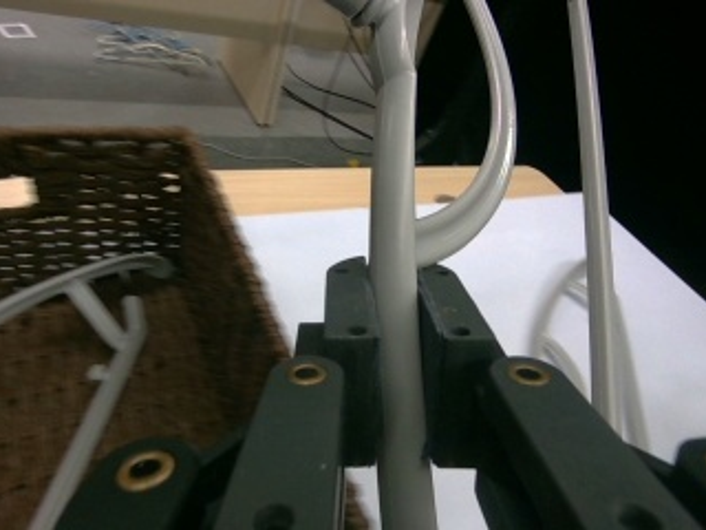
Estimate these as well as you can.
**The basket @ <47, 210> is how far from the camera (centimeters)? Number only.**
28.7

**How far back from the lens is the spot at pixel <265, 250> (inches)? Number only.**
16.7

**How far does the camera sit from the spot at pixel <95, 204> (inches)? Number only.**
11.8

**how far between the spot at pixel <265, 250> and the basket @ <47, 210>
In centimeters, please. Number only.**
17.7

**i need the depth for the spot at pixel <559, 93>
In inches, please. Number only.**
52.3

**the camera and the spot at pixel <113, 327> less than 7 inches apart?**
no

